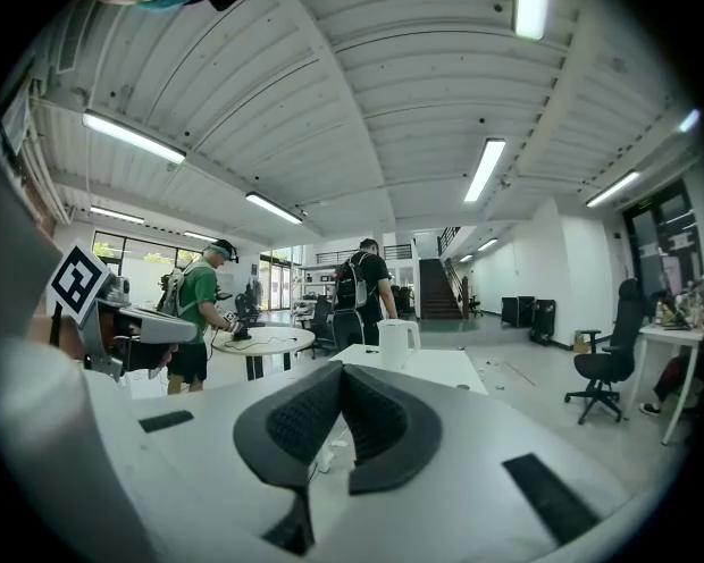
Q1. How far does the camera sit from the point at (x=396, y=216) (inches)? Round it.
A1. 135

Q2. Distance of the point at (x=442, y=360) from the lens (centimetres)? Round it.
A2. 86

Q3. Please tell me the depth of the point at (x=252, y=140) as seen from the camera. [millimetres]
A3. 1369

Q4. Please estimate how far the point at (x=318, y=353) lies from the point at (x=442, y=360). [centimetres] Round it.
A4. 244

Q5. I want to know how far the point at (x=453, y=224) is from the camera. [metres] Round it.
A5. 3.14

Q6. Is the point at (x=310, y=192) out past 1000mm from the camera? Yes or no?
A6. Yes

